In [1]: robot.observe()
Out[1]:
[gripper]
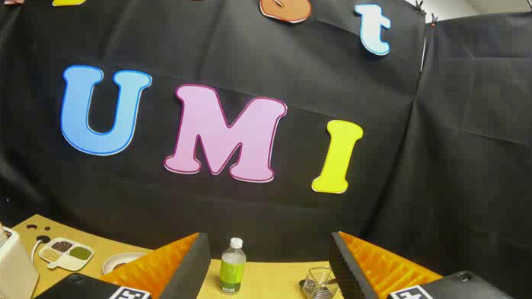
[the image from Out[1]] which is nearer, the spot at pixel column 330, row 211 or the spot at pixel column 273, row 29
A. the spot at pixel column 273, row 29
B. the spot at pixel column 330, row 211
A.

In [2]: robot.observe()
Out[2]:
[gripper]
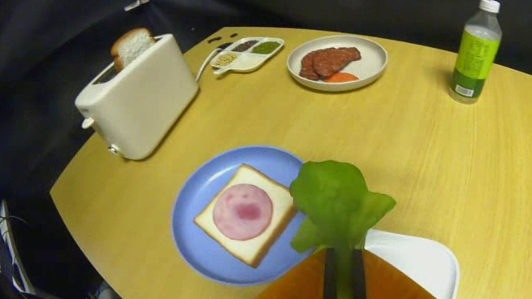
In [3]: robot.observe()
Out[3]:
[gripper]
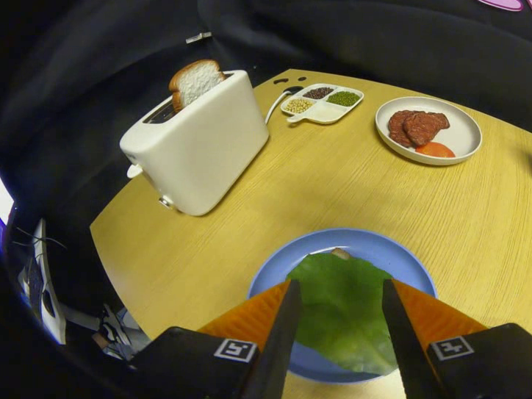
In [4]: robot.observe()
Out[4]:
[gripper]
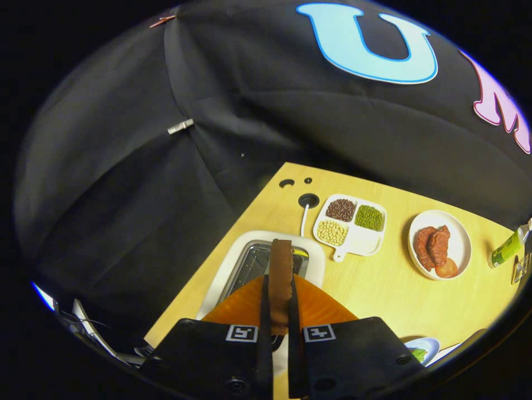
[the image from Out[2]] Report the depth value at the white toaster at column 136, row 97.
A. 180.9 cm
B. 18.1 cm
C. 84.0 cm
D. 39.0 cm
D.

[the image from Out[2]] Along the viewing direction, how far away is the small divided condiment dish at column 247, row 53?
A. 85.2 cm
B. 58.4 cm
B.

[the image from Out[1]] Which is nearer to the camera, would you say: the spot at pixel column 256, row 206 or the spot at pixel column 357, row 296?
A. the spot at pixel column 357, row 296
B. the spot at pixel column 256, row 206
A.

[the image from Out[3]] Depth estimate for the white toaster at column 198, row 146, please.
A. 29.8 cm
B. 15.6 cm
A.

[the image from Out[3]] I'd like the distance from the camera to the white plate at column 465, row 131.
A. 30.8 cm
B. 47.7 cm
A.

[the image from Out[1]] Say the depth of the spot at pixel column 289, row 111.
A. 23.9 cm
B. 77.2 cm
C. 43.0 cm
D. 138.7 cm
B.

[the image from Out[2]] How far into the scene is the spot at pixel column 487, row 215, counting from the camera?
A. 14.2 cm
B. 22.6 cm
B.

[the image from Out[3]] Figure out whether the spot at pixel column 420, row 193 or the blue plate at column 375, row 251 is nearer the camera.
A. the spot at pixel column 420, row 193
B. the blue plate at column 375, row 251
B.

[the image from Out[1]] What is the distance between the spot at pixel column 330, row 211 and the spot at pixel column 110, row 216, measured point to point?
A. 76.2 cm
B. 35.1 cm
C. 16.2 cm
A.

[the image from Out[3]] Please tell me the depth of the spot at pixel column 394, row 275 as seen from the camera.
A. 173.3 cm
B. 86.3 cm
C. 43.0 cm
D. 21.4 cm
D.

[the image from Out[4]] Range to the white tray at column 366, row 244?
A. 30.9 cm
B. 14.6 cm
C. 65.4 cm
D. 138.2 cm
A.

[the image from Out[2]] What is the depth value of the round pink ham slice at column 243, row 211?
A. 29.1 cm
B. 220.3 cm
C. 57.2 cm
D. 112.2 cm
A.

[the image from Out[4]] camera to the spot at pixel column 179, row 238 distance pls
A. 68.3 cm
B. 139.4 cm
A.

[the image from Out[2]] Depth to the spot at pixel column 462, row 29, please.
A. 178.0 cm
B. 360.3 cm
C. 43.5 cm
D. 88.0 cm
C.

